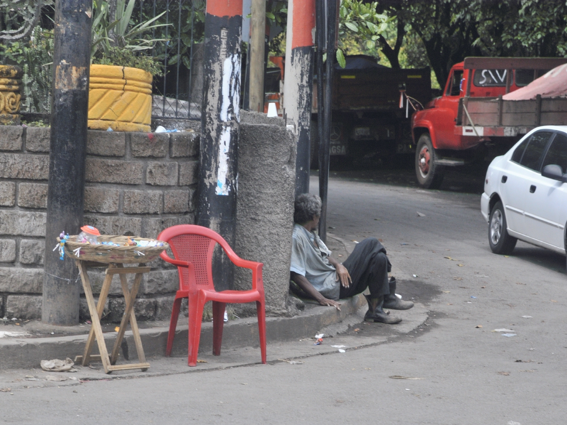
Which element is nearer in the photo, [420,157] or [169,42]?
[169,42]

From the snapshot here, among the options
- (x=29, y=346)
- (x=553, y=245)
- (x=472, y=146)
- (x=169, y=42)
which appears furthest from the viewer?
(x=472, y=146)

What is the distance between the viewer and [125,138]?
1087 cm

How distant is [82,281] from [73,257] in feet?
0.61

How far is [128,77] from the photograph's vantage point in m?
11.0

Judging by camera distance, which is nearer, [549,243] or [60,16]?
[60,16]

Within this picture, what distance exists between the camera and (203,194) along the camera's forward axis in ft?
37.4

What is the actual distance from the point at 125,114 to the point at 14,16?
3910 millimetres

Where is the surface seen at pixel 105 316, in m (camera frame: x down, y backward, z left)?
(0.73, -11.00, 1.25)

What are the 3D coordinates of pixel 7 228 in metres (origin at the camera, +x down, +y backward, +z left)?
(0.11, -10.73, 1.89)

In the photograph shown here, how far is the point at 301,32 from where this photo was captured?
52.1 feet

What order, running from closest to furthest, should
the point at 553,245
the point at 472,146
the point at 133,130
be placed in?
the point at 133,130
the point at 553,245
the point at 472,146

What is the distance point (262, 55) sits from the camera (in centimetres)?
1900

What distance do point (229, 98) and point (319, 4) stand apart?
4199 millimetres

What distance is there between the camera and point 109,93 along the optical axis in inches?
431

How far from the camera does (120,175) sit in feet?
35.7

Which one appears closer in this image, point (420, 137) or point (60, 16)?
point (60, 16)

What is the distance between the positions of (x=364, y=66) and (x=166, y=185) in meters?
31.7

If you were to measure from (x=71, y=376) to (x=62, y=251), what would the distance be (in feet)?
2.51

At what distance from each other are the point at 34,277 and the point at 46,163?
801 mm

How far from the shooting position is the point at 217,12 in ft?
36.9

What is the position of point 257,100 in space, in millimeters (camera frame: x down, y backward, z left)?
(-1381, -19328, 327)

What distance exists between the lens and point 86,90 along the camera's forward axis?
1025 centimetres
